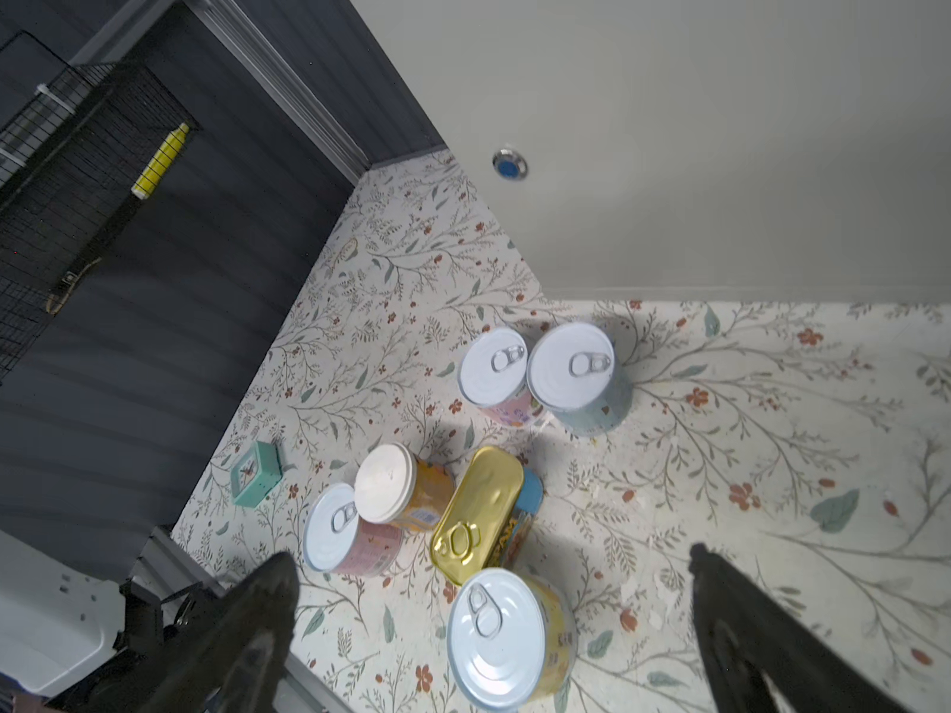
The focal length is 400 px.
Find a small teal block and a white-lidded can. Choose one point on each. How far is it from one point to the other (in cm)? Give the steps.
Small teal block: pixel (254, 476), depth ~ 52.2 cm
White-lidded can: pixel (512, 630), depth ~ 26.2 cm
Difference in the image plane ~ 32.6 cm
Depth difference = 52.2 - 26.2 = 26.0 cm
Distance = sqrt(difference in the image plane**2 + depth difference**2) = sqrt(32.6**2 + 26.0**2) = 41.7 cm
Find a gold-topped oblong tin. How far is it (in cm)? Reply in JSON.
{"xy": [472, 523], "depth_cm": 32.3}
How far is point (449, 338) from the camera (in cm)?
50.1
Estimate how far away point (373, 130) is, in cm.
80.7
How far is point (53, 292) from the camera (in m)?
0.441
